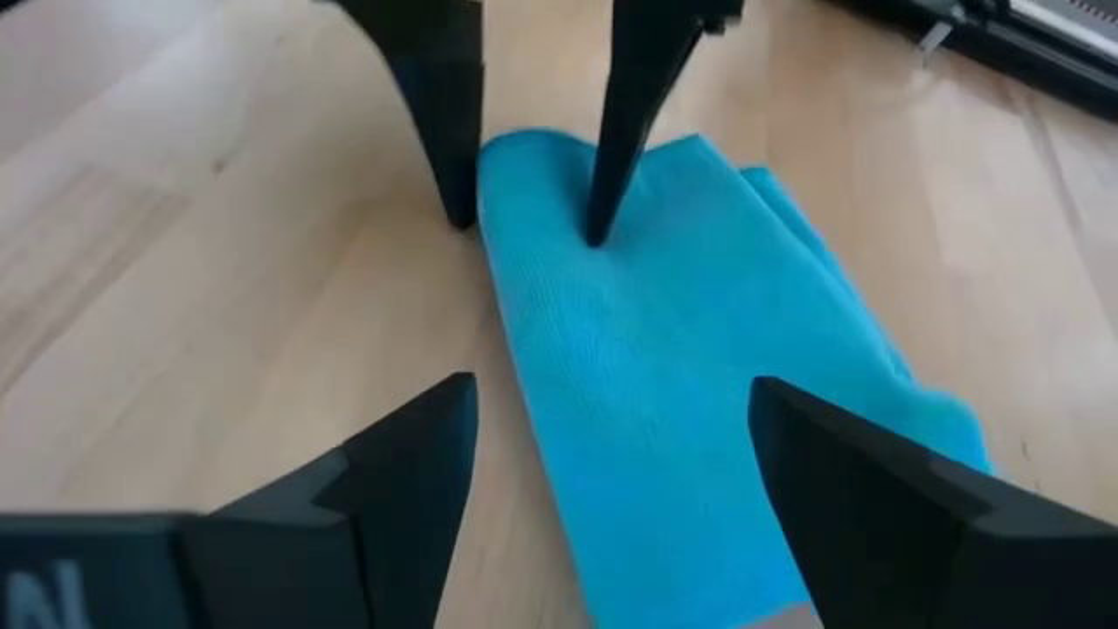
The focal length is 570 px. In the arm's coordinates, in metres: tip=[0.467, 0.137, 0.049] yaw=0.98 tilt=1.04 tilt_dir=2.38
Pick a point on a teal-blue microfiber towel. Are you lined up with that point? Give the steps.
Teal-blue microfiber towel: at (711, 303)
Where the gripper would land, going straight down: (557, 485)
Gap right in the image ≈ 0.044 m
Gap up in the image ≈ 0.058 m
Image right, in the arm's axes = (cos(yaw), sin(yaw)) = (cos(0.98), sin(0.98)) = (0.557, 0.830)
Image up, in the arm's axes = (-sin(yaw), cos(yaw)) = (-0.830, 0.557)
Move = gap right · image right + gap up · image up = 0.044 · (0.557, 0.830) + 0.058 · (-0.830, 0.557) = (-0.024, 0.069) m
Goal = tip + move = (0.467, 0.137) + (-0.024, 0.069) = (0.443, 0.206) m
Distance to move = √((-0.024)² + 0.069²) = 0.073 m
Lined up (within 0.02 m)? 0.073 ≥ 0.02, so no
